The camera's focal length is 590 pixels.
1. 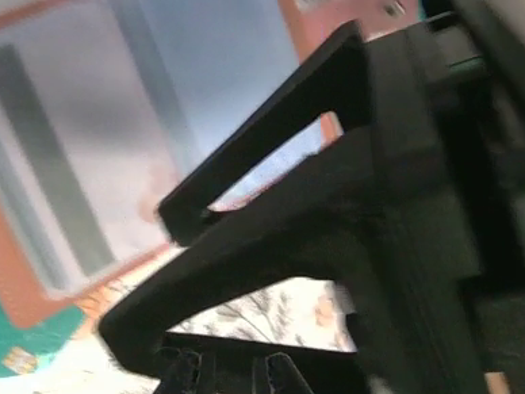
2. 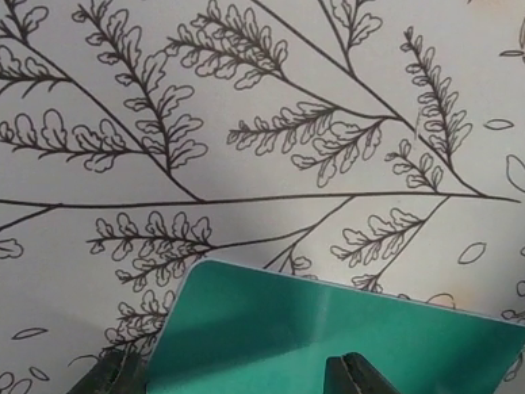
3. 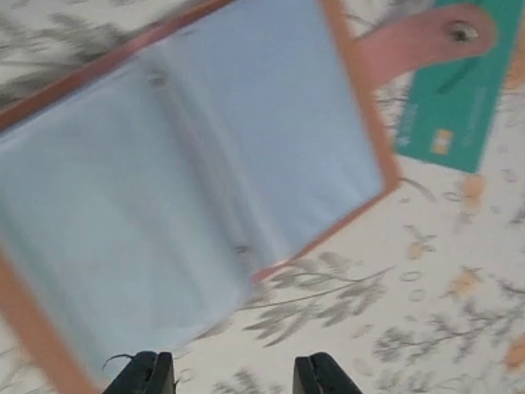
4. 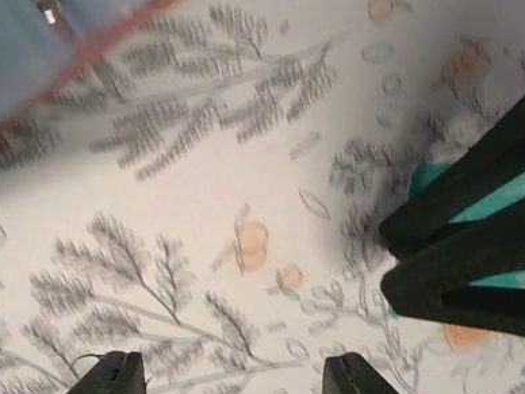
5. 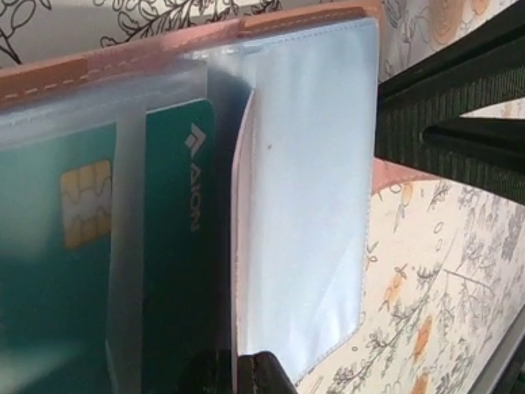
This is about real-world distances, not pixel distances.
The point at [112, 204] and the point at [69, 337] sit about 0.8 in from each other.
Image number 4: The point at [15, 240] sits 5.2 in from the camera.
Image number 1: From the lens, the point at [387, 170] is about 3.4 in away.
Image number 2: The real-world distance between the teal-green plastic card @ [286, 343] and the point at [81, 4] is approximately 2.7 in.
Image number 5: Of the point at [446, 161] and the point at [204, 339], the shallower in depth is the point at [204, 339].
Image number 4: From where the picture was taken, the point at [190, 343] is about 6.5 in away.
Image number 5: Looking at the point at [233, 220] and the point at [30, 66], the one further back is the point at [233, 220].
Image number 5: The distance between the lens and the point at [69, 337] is 3.4 in.
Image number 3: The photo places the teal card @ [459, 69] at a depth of 10.2 in.
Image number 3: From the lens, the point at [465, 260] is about 11.4 in away.
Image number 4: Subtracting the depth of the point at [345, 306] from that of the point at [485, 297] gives -1.0 in.
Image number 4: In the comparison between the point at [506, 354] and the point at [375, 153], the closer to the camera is the point at [375, 153].
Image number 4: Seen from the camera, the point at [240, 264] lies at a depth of 6.5 in.
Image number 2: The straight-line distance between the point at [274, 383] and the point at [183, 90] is 2.4 in.
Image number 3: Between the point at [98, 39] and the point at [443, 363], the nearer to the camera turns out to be the point at [98, 39].
